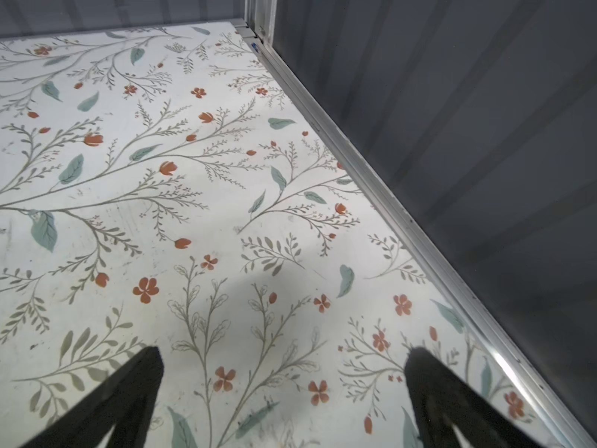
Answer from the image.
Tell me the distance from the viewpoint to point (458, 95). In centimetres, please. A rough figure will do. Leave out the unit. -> 23
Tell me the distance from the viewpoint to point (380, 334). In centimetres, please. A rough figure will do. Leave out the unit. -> 20
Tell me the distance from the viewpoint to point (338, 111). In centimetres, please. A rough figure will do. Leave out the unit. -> 36
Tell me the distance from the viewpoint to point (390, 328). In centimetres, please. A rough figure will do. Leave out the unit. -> 20
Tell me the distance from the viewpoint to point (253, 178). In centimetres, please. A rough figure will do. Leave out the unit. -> 24
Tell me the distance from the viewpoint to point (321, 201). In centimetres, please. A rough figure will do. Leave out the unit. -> 25
